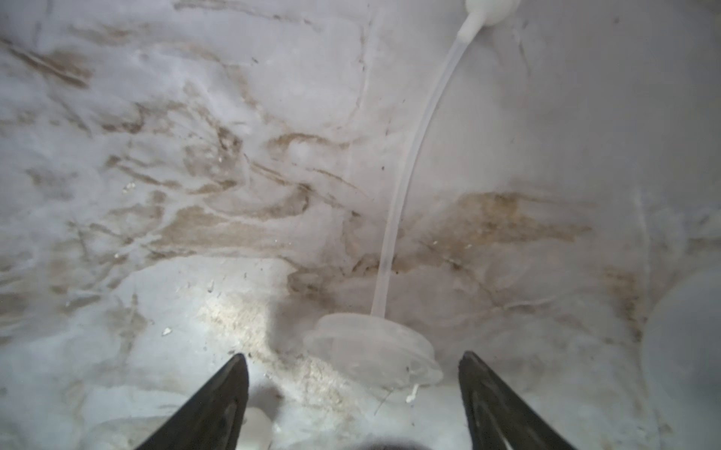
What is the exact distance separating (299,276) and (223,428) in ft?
0.17

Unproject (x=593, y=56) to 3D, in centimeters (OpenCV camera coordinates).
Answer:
(9.4, -6.2, 10.0)

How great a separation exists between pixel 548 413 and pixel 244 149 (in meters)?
0.17

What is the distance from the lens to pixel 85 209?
0.10m

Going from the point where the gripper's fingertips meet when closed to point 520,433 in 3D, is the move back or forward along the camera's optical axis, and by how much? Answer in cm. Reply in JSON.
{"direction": "back", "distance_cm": 3.3}

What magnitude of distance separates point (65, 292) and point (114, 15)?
10.9 centimetres

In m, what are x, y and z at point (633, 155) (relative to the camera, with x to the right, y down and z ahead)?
(0.113, -0.026, 0.102)

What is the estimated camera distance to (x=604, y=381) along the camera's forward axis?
4.33 inches

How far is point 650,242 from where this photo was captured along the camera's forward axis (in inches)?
4.14

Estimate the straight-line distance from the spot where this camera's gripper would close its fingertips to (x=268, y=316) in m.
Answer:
0.04

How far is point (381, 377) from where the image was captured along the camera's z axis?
4.28 inches

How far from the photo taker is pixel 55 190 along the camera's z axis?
0.10 meters

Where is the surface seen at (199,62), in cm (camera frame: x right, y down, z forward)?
(-6.2, -6.0, 10.0)

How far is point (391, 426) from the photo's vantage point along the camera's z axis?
0.11 meters

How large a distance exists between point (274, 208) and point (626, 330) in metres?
0.16

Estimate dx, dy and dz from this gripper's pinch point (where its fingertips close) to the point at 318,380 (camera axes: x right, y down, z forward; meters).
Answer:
(-0.017, 0.013, 0.015)

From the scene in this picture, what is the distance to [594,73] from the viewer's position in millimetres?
100

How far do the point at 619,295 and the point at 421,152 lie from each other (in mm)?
102

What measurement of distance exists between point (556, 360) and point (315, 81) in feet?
0.49

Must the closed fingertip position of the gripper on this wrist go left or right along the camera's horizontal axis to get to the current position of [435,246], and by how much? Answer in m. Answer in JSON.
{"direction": "right", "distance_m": 0.033}

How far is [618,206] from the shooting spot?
0.10m

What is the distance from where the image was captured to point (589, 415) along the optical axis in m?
0.11
